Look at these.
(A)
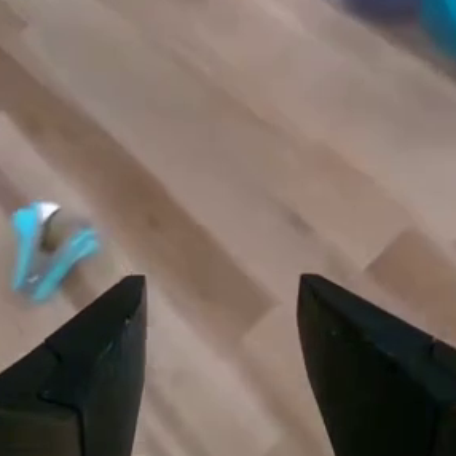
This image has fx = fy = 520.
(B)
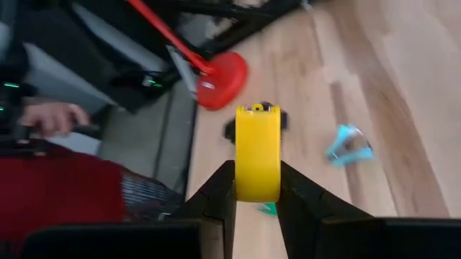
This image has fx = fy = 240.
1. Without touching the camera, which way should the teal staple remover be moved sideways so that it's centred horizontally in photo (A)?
Right
